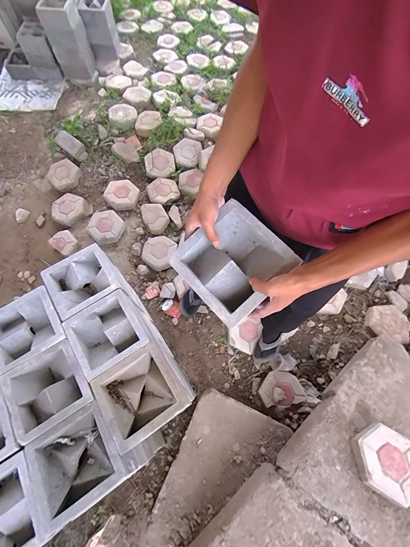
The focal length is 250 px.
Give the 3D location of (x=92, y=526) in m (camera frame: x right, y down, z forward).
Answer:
(-0.461, 1.038, 1.019)

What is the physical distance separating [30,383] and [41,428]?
13.5 centimetres

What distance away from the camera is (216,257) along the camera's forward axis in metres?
0.543

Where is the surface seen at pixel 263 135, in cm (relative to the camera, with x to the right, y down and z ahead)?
(10.0, -23.5, 42.3)

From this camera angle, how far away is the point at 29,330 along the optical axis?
77.7cm

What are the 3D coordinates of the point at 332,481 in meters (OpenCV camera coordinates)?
(0.436, 0.709, 0.847)

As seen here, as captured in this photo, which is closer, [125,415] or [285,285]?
[285,285]

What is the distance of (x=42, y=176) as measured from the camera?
164.7 cm

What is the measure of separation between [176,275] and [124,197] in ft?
2.015

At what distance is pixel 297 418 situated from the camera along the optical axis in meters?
1.139

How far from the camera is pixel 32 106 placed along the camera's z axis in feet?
6.140

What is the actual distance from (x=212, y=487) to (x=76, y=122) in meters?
2.226

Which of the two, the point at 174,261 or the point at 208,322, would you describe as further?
the point at 208,322

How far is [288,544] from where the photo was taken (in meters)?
0.776

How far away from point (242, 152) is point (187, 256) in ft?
0.764

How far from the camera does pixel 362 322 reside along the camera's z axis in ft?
4.313

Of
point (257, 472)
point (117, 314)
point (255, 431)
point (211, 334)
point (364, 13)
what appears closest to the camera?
point (364, 13)

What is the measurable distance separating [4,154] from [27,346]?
1.577m

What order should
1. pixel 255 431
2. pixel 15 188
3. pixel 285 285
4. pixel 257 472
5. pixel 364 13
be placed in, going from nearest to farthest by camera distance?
pixel 364 13 → pixel 285 285 → pixel 257 472 → pixel 255 431 → pixel 15 188

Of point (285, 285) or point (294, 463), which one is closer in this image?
point (285, 285)

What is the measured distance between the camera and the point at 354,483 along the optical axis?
84.5 cm

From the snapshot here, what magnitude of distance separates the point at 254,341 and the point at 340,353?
0.436 metres

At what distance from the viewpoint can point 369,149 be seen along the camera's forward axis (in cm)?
20.9
